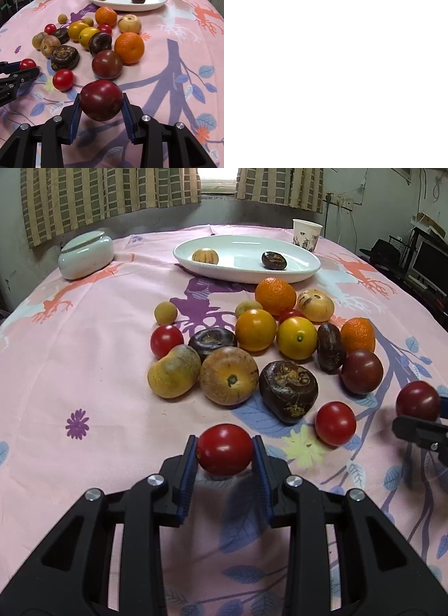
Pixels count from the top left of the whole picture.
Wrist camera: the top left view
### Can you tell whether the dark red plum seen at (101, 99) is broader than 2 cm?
yep

